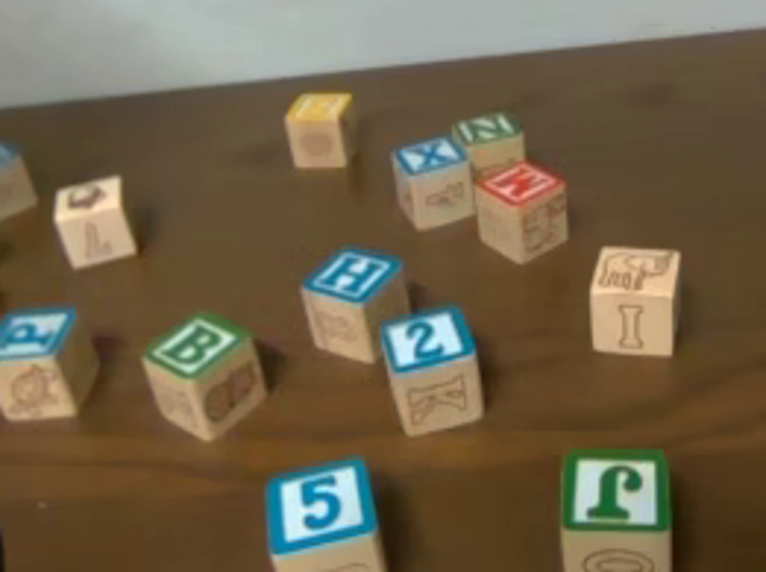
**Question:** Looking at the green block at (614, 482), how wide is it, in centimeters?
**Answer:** 3.0 centimeters

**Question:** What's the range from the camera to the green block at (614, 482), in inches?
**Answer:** 10.7 inches

